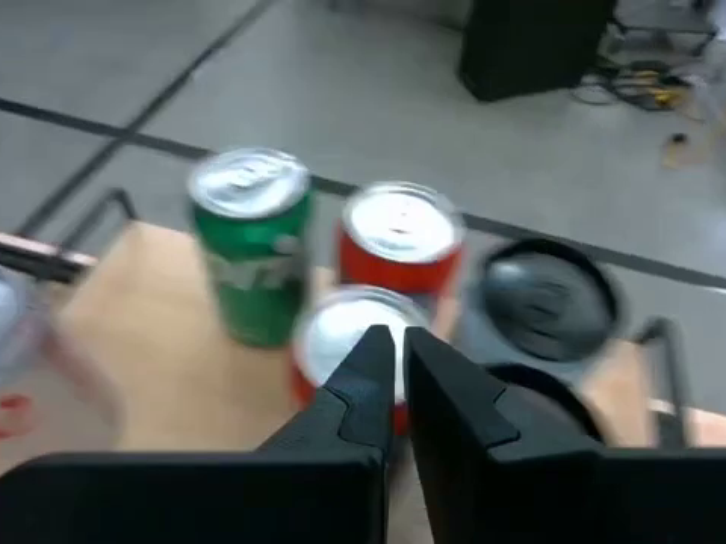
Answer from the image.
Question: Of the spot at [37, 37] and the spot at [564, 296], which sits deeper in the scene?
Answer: The spot at [37, 37].

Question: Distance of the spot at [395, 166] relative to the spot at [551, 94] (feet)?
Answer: 3.2 ft.

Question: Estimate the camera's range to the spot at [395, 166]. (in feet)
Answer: 6.4 ft.

